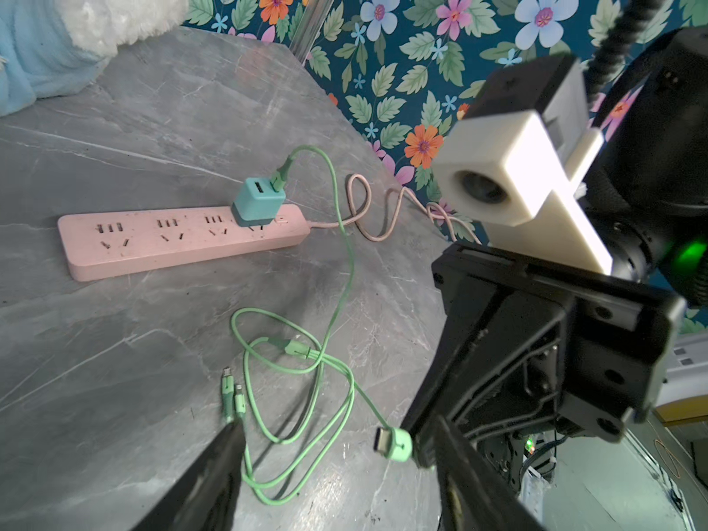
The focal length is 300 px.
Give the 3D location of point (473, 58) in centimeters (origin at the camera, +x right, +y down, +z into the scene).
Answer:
(22.8, -37.2, 57.7)

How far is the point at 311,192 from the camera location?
1.516 ft

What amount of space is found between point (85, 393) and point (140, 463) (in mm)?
59

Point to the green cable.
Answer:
(352,276)

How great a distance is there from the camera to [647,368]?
0.392ft

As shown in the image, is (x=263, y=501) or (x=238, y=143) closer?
(x=263, y=501)

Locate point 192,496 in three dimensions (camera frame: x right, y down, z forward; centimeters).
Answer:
(-3.4, 4.6, 6.2)

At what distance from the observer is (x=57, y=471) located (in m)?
0.173

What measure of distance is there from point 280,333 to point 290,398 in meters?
0.061

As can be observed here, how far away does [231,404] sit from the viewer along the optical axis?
0.814ft

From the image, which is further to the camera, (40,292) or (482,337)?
(40,292)

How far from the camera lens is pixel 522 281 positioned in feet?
0.449

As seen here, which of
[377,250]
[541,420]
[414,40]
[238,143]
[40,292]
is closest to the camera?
[541,420]

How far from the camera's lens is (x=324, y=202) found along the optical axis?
0.467 metres

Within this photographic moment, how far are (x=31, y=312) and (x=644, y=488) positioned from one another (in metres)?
0.990

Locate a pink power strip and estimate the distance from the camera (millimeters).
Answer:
[181, 239], 264 millimeters

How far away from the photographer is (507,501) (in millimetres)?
64

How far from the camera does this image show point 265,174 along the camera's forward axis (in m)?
0.420

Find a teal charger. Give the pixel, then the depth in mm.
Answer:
[258, 205], 290 mm

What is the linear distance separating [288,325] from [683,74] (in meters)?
0.312
